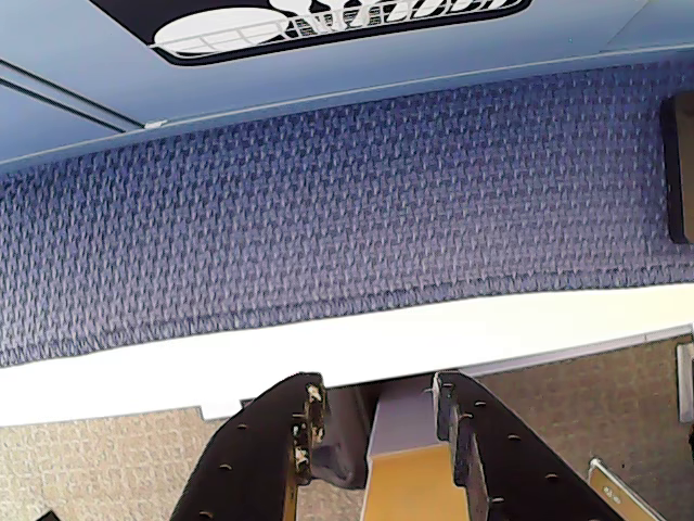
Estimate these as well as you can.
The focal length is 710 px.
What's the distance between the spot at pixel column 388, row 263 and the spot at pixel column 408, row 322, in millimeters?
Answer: About 37 mm, straight-line.
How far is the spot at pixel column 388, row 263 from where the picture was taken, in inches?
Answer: Depth: 11.4 in.
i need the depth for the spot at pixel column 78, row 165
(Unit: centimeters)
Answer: 28.7 cm.
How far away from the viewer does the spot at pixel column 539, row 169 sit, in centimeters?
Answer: Maybe 28.3 cm.
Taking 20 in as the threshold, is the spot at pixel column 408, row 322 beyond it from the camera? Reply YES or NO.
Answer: NO
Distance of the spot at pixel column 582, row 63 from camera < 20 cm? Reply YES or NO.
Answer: NO
